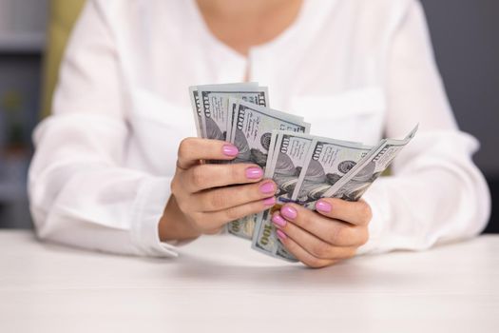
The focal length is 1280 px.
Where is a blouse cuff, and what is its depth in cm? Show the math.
Position in the image: (151, 218)
Opposite edges: (151, 256), (153, 177)
Span in pixels = sqrt((153 - 151)^2 + (256 - 177)^2) = 79 px
True span: about 8.1 cm
Distance from the camera = focal length * true span / span in pixels = 1280 * 8.1 / 79 = 131.2 cm
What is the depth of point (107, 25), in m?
1.597
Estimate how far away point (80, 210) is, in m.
1.396
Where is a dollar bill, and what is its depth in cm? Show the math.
Position in the image: (258, 145)
Opposite edges: (238, 235), (265, 107)
Span in pixels = sqrt((265 - 238)^2 + (235 - 107)^2) = 131 px
True span: about 11.5 cm
Distance from the camera = focal length * true span / span in pixels = 1280 * 11.5 / 131 = 112.4 cm
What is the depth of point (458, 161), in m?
1.487
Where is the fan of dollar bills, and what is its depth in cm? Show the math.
Position in the image: (286, 155)
Opposite edges: (191, 102), (362, 193)
Span in pixels = sqrt((362 - 191)^2 + (193 - 102)^2) = 194 px
True span: about 17.3 cm
Distance from the camera = focal length * true span / span in pixels = 1280 * 17.3 / 194 = 114.1 cm
